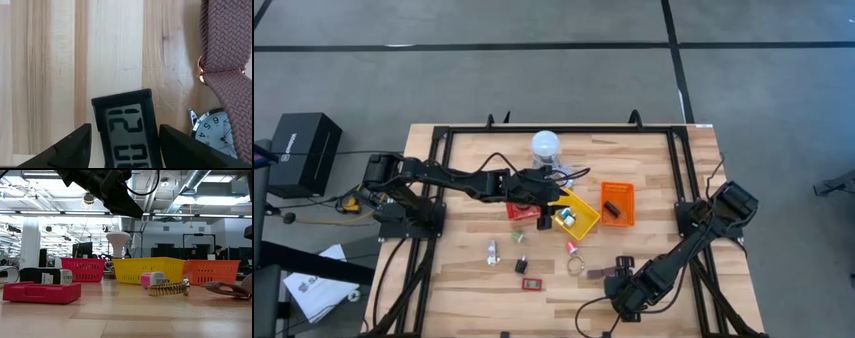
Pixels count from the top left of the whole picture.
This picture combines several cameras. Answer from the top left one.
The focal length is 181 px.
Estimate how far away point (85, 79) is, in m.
0.117
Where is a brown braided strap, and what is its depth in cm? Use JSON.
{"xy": [228, 72], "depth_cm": 9.9}
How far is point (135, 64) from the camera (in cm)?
11.5
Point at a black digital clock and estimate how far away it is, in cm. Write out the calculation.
Pixel: (128, 145)
Endpoints: (103, 149), (157, 140)
Size in the image = √((157 - 103)² + (149 - 140)²) = 55 px
Real size ≈ 3.2 cm
Distance = focal length · real size / size in the image = 181 · 3.2 / 55 = 10.5 cm
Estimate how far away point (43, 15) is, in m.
0.116
